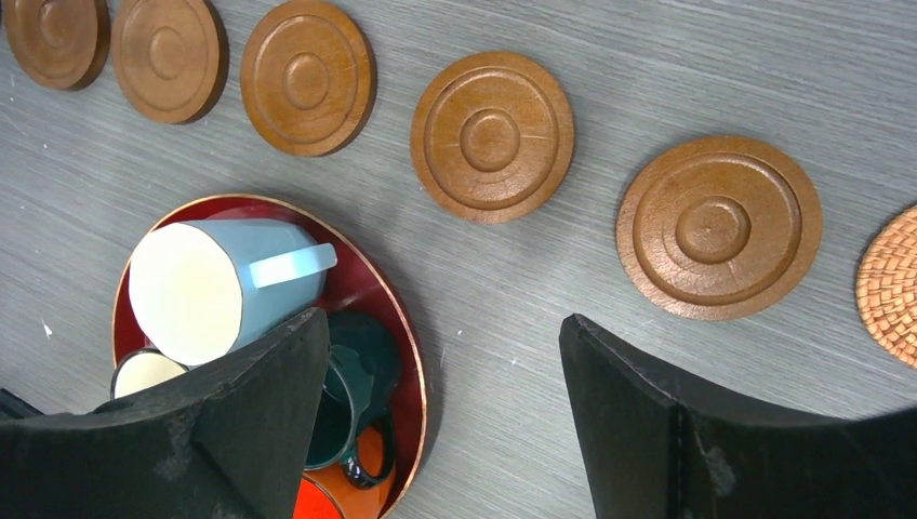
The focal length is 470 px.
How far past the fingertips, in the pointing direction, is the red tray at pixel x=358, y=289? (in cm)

Around 13.3 centimeters forward.

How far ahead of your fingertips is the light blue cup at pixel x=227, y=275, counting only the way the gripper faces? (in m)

I'd say 0.078 meters.

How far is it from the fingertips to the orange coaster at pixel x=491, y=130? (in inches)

7.6 inches, roughly.

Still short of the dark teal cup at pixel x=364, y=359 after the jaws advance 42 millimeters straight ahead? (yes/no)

yes

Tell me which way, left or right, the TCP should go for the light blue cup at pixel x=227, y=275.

It's left for the light blue cup at pixel x=227, y=275.

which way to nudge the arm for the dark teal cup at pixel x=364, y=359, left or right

That's left.

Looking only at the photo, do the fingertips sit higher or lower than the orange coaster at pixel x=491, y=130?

The fingertips are lower in the photo.

